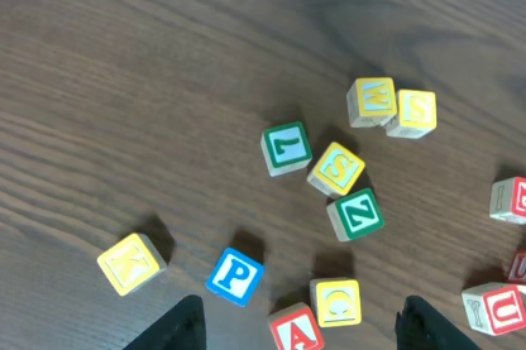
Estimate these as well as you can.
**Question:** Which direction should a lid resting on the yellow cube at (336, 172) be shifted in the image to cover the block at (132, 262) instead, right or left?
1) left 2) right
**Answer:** 1

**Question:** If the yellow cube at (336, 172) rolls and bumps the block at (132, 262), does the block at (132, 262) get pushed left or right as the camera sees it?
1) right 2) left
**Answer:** 2

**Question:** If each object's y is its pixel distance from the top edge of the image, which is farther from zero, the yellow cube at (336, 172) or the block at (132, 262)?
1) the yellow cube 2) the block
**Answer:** 2

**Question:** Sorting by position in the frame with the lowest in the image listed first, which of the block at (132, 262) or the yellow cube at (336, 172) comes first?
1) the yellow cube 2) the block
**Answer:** 2

